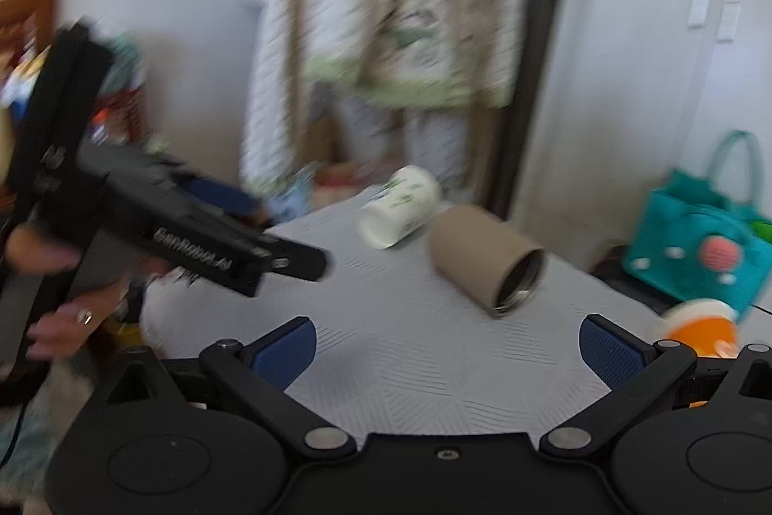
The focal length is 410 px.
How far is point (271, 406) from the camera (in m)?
0.06
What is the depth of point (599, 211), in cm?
96.2
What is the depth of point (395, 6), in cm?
66.8
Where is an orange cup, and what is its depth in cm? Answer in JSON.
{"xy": [698, 328], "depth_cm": 30.7}
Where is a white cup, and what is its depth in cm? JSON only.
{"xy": [399, 213], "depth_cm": 43.9}
